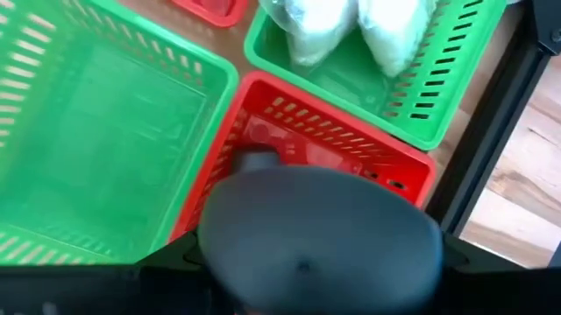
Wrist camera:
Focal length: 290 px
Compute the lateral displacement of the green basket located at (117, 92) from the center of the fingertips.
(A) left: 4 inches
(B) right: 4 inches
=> (A) left: 4 inches
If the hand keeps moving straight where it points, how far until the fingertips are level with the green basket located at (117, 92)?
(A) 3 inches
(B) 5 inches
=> (A) 3 inches
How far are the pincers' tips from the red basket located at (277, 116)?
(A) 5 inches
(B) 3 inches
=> (B) 3 inches
